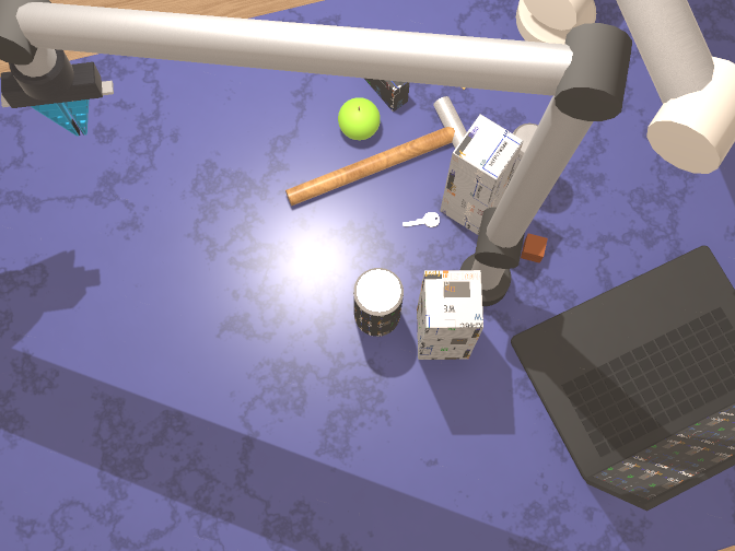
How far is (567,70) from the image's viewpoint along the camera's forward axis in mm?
807

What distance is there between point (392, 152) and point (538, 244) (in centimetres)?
25.5

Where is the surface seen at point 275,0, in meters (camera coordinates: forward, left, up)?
(2.563, 0.241, 0.717)

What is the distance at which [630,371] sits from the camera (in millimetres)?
1368

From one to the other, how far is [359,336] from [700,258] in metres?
0.512

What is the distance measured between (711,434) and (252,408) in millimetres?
616

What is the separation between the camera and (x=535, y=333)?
138.4 cm

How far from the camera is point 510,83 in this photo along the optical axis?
83.0cm

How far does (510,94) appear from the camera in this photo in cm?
151.0

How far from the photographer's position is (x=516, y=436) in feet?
4.438

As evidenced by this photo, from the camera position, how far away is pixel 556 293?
55.70 inches

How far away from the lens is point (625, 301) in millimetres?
1399

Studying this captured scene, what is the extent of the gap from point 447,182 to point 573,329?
0.915 ft

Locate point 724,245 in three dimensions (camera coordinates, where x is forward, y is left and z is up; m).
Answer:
(1.438, -0.530, 0.045)

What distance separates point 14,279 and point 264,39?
2.321ft

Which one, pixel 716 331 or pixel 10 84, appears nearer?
pixel 10 84

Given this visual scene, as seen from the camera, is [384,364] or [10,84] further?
[384,364]

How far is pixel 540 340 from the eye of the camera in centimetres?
138.1

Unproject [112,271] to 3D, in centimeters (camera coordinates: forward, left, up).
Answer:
(142.0, 36.7, 0.5)

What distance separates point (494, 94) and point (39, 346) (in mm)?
767
